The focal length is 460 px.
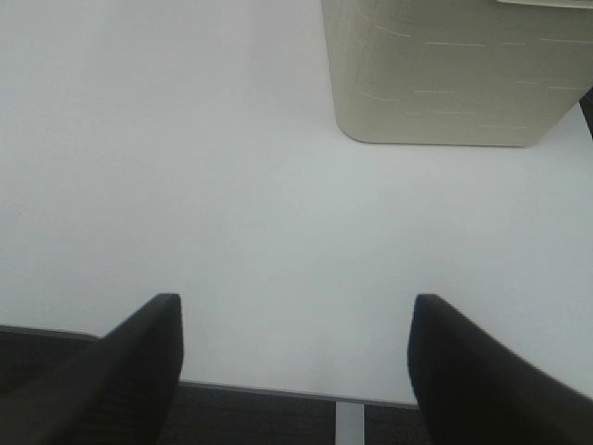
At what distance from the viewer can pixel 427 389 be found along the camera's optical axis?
100 mm

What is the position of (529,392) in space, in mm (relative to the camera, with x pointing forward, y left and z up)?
(75, -37, -30)

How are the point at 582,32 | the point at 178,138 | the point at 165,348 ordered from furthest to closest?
1. the point at 178,138
2. the point at 582,32
3. the point at 165,348

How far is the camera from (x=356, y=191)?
0.400 meters

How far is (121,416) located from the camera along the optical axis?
0.072 m

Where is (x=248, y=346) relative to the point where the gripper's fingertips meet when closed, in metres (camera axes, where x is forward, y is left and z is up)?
(0.186, 0.032, -0.061)

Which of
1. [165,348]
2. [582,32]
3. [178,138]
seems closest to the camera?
[165,348]

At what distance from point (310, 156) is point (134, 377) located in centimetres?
35.4

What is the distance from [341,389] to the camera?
0.964 ft

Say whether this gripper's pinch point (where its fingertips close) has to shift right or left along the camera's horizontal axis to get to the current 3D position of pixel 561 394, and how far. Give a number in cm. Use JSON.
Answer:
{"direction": "right", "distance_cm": 4.2}

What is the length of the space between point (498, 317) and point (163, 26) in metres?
0.441

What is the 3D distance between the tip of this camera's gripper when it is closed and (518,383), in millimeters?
56

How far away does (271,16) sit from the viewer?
543 mm

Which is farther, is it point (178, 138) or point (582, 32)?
point (178, 138)

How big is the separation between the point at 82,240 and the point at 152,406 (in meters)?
0.291

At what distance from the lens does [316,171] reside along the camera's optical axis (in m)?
0.411

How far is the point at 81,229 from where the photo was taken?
1.159 ft

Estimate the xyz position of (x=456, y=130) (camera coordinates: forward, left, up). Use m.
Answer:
(0.407, -0.140, 0.067)

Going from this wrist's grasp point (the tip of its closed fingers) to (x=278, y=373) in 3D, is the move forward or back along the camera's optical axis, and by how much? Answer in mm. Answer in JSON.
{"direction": "forward", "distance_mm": 176}

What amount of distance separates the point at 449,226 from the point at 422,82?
0.393ft

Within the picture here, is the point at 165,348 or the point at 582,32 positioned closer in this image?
the point at 165,348

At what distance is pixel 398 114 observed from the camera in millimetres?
386

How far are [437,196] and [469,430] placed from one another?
13.40 inches

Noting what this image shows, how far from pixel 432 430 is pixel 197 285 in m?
0.255

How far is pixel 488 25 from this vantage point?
11.81 inches

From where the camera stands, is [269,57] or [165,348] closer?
[165,348]

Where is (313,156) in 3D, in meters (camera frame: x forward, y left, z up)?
(0.422, -0.015, 0.046)
